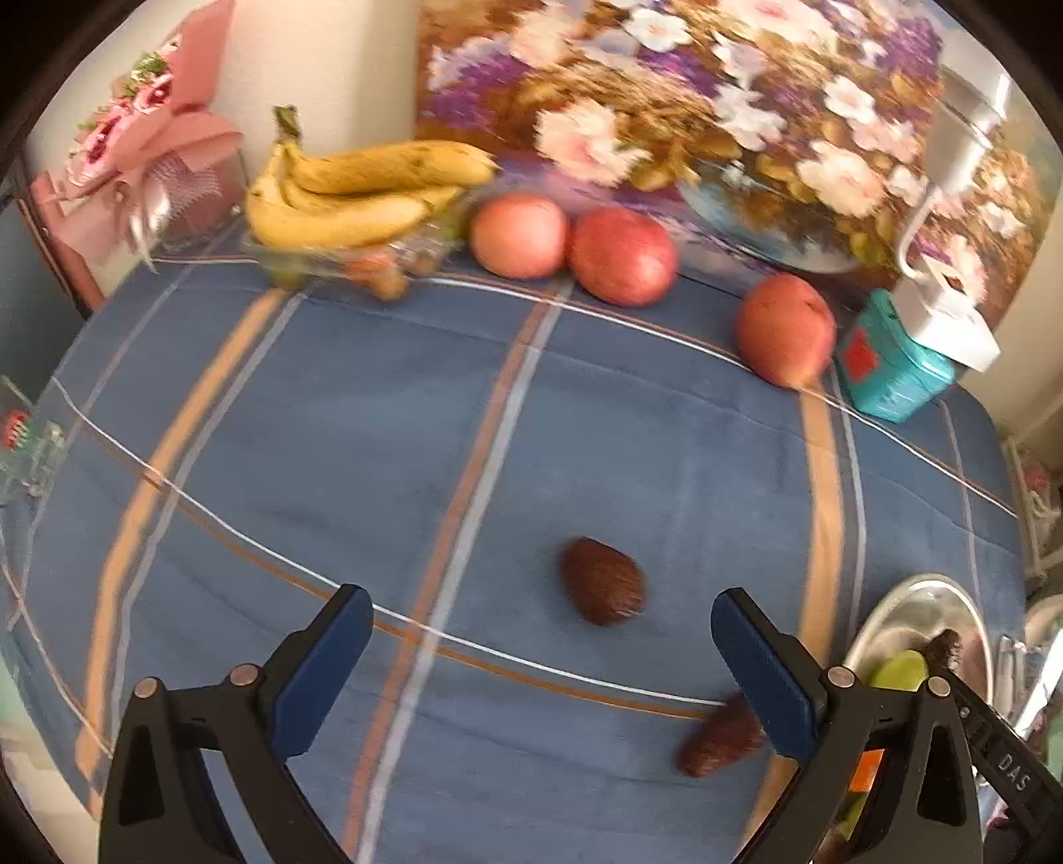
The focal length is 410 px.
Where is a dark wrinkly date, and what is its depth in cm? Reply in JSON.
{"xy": [603, 580], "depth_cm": 16.5}
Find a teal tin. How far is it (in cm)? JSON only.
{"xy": [880, 388], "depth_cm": 22.7}
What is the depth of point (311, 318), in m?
0.25
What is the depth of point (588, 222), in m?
0.24
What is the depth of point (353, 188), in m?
0.23
